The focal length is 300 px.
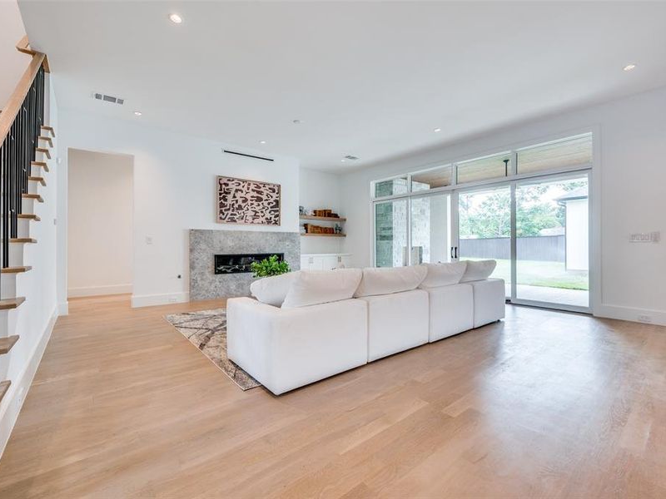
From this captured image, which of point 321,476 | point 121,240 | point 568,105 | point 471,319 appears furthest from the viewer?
point 121,240

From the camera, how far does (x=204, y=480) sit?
1.34 meters

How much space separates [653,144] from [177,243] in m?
7.23

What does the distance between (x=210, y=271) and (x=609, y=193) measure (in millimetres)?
6490

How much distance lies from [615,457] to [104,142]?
6547 millimetres

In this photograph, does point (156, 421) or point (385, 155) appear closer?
point (156, 421)

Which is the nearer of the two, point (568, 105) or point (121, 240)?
point (568, 105)

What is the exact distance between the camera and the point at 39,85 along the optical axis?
3.06 meters

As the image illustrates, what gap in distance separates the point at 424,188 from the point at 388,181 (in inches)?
41.8

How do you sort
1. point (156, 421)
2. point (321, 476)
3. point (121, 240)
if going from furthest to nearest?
point (121, 240) > point (156, 421) > point (321, 476)

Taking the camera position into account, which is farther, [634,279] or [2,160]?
[634,279]

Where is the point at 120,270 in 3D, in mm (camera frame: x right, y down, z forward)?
(-4460, 443, 6240)

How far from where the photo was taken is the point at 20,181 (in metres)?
2.29

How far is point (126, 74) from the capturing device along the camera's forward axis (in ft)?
11.5

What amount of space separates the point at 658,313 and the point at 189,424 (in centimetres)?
555

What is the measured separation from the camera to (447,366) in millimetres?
2636

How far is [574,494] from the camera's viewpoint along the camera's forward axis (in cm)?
130

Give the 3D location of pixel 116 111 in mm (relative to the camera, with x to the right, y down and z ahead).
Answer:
(-3268, -2093, 4499)

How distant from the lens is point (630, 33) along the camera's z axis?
2.92 m

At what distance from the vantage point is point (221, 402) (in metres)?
2.02

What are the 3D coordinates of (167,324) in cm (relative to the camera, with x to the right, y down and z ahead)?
(-215, 98, 389)

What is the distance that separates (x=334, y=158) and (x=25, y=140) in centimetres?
552

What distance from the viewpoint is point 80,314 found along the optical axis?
4.38 meters
